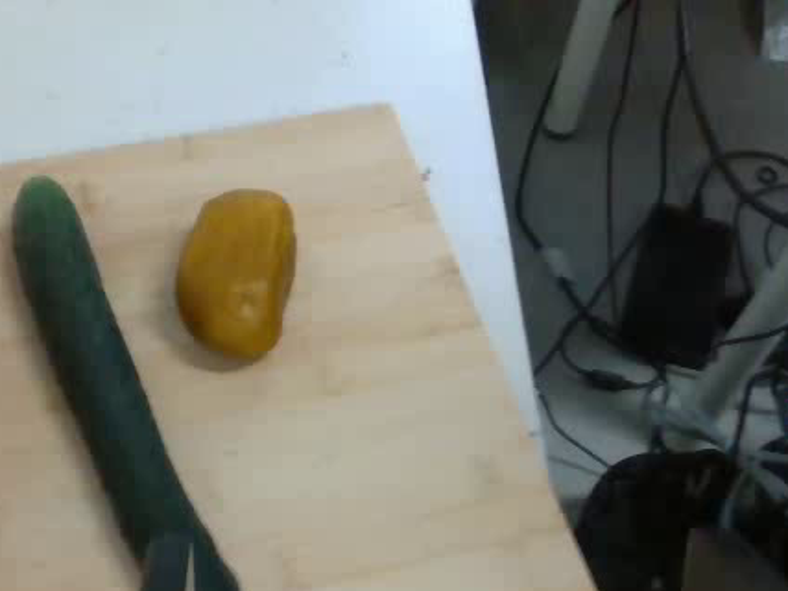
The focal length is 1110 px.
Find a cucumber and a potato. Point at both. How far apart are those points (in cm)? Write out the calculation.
Cucumber: at (104, 394), depth ~ 52.1 cm
Potato: at (237, 272), depth ~ 54.2 cm
Offset in the image plane ~ 8.6 cm
Depth offset = 54.2 - 52.1 = 2.1 cm
Total distance = sqrt(offset in the image plane**2 + depth offset**2) = sqrt(8.6**2 + 2.1**2) = 8.9 cm
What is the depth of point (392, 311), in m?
0.593
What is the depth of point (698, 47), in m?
1.607
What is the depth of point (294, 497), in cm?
53.5
